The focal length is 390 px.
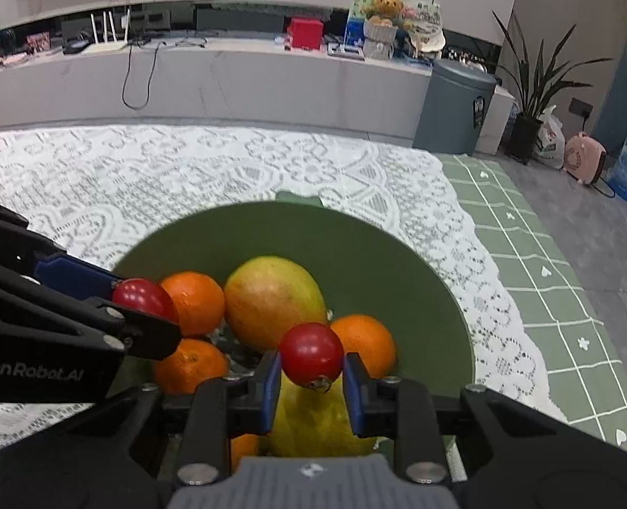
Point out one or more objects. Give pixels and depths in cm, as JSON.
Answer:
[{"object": "rounder red tomato", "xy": [311, 351], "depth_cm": 14.2}, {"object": "yellow-green apple", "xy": [319, 418], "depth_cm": 17.0}]

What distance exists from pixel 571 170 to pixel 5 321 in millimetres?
2166

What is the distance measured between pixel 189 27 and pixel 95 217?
157.4 cm

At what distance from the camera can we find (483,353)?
27.9 cm

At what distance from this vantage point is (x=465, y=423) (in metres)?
0.078

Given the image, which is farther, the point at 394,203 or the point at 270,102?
the point at 270,102

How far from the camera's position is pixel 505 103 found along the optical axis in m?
1.441

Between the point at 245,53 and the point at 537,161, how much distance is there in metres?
1.458

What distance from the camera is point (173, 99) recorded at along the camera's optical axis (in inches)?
56.88

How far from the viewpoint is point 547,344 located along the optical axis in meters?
0.292

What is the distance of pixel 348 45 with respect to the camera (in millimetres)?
1517

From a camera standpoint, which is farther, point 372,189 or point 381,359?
point 372,189

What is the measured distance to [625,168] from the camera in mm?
1586

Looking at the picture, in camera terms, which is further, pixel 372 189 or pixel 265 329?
pixel 372 189

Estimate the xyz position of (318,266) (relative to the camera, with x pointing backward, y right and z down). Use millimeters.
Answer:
(-264, 3, 8)

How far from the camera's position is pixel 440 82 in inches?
49.41

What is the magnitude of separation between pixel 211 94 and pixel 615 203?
2.016 m

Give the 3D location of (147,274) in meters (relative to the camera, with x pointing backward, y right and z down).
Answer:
(-0.216, -0.098, 0.011)
